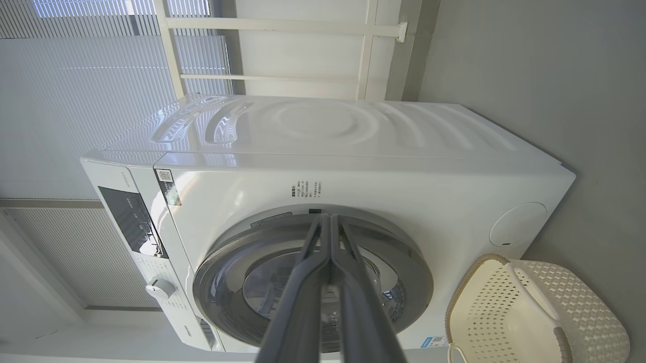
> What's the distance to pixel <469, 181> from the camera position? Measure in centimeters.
36.5 centimeters
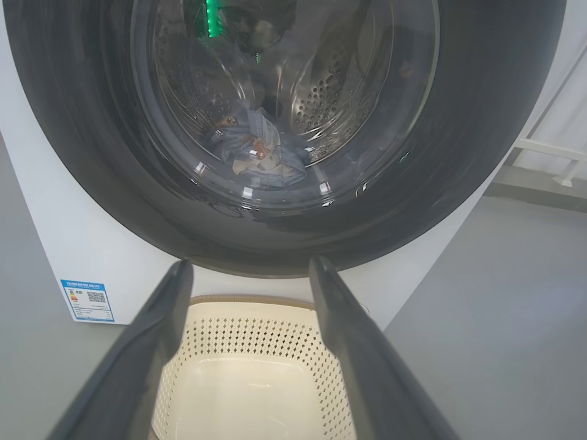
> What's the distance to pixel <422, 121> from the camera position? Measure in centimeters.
31.8 centimeters
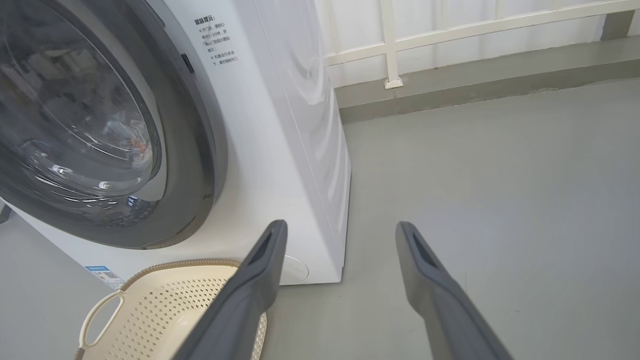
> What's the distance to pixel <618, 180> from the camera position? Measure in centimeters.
49.3 centimeters
